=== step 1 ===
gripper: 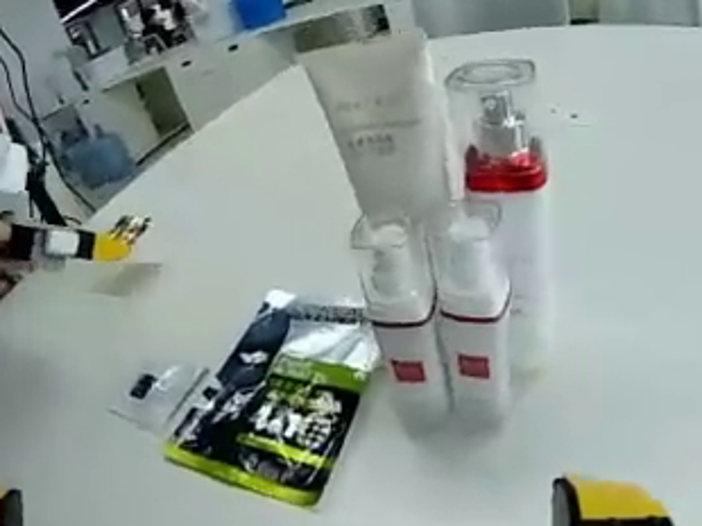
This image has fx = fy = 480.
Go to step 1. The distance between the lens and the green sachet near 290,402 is 281 mm.
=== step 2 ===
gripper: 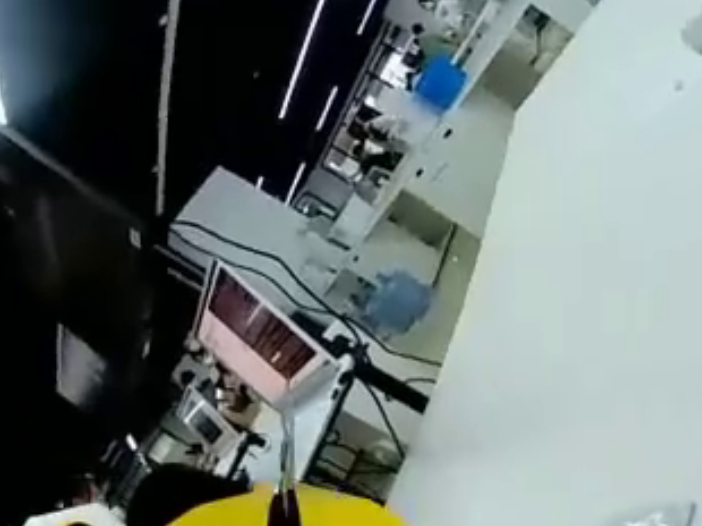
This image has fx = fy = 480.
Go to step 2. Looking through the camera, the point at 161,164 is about 3870 mm away.
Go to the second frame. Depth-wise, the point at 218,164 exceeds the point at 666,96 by 4714 mm.
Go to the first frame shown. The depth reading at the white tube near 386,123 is 204 mm.
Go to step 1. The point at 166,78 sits 3353 mm from the camera.
